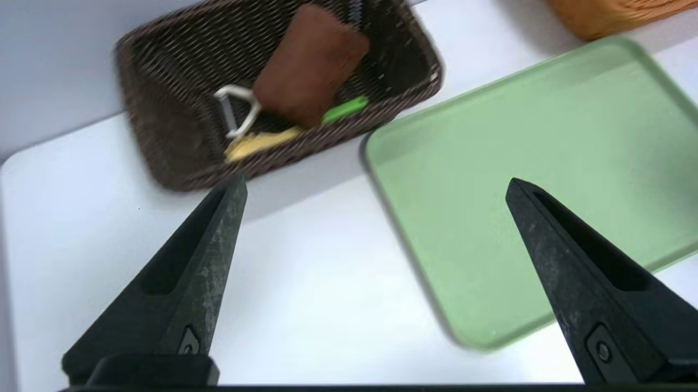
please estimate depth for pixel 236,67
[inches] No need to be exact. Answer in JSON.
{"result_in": 17}

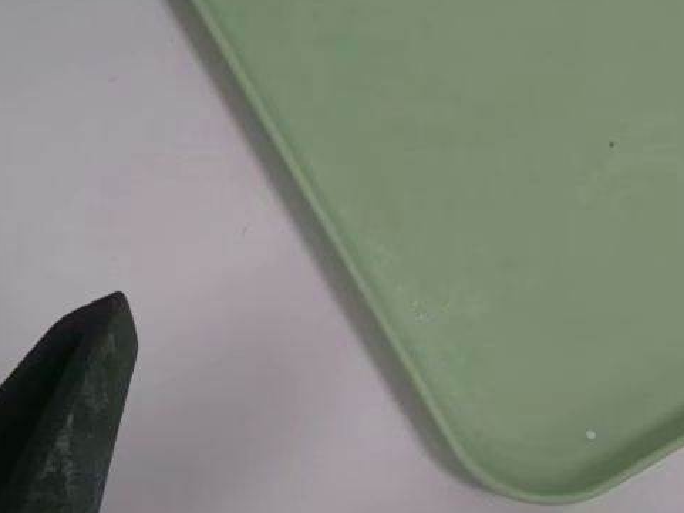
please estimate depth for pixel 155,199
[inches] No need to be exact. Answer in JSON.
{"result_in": 11}

